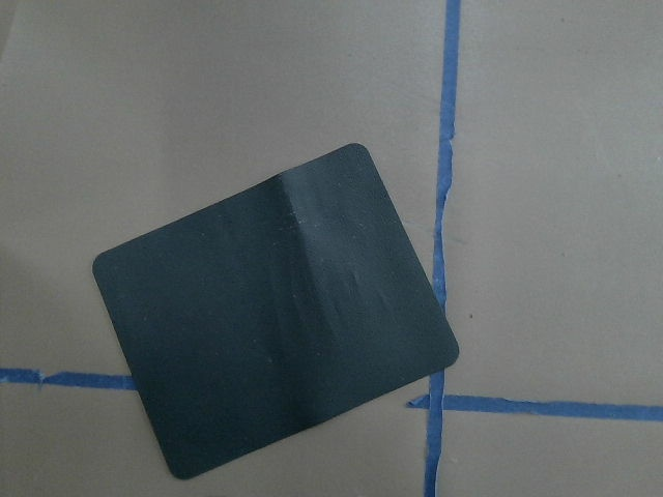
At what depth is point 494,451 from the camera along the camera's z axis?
31.3 centimetres

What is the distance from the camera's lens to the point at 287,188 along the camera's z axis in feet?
1.096

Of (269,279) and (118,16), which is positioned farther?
(118,16)

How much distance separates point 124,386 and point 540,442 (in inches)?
11.03

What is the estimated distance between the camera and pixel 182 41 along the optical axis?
348 mm

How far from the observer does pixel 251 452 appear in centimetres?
32.1

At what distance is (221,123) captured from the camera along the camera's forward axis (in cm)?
34.1

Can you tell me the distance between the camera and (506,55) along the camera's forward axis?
1.101 ft

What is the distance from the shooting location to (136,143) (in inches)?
13.51

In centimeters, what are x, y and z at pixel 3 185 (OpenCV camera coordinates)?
(-23.8, -4.4, 34.5)

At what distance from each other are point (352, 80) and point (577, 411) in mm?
271

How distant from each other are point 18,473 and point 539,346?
364mm

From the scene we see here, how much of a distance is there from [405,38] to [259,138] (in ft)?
0.412

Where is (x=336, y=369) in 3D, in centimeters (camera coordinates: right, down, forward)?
(0.2, 8.2, 32.1)

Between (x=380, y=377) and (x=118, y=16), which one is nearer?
(x=380, y=377)

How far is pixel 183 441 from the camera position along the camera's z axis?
0.322 meters

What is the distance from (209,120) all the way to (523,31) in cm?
23.0

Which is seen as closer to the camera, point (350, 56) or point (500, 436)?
point (500, 436)

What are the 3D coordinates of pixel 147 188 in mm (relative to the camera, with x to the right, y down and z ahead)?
(-131, -41, 340)

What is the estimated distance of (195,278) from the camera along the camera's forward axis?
331 millimetres

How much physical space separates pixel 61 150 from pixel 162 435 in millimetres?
214
